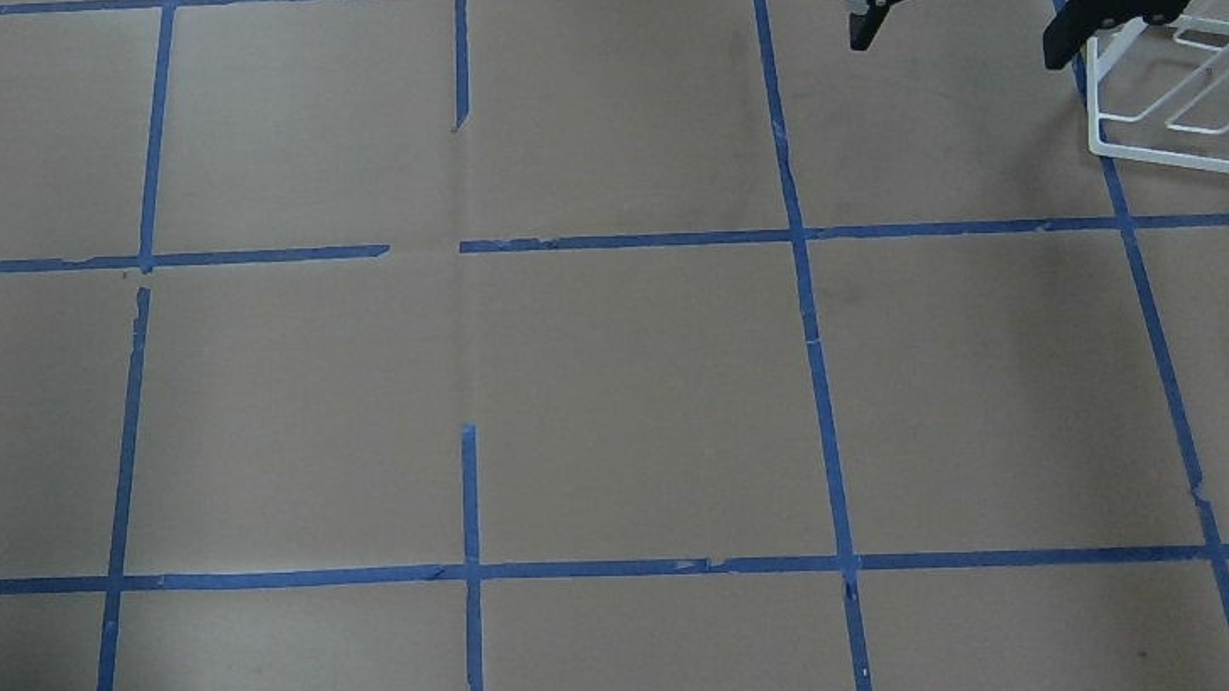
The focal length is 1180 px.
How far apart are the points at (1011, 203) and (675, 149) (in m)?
0.248
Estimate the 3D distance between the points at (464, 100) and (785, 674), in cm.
47.9
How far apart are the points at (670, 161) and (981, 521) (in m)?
0.332
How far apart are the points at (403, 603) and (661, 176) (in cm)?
36.9
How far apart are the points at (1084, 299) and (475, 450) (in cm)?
44.6
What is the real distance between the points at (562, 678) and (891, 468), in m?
0.264
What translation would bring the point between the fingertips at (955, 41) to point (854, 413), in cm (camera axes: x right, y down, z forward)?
3.8, 21.0, 24.7
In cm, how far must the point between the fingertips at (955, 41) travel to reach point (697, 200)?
33.2
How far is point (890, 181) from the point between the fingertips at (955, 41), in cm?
33.5
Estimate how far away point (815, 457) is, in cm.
80.4
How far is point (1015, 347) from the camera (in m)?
0.831
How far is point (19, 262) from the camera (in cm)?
90.1
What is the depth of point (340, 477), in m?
0.817
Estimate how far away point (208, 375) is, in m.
0.853
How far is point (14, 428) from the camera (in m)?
0.843
